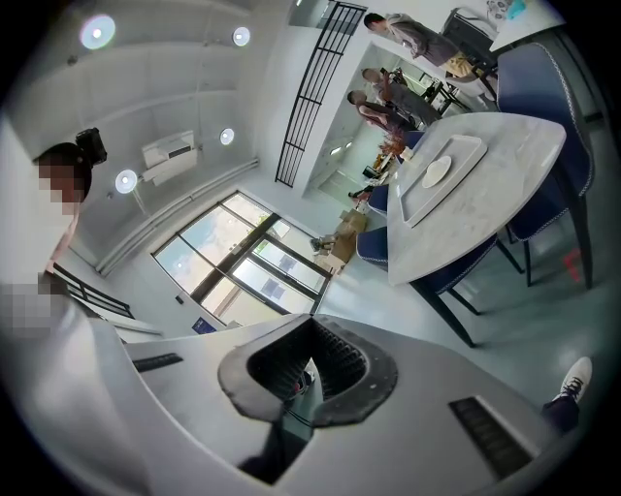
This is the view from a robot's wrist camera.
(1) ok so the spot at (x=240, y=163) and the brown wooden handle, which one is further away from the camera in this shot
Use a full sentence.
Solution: I can't answer that: there isn't a brown wooden handle in the photo.
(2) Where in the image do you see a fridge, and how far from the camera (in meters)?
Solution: This image doesn't seem to have a fridge in it.
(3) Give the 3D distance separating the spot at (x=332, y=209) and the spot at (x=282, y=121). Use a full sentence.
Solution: From the spot at (x=332, y=209) to the spot at (x=282, y=121) it is 3.57 m.
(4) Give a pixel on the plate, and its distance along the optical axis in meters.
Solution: (x=436, y=171), 0.41 m
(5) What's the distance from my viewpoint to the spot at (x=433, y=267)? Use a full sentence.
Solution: The spot at (x=433, y=267) appears at a camera distance of 0.29 m.
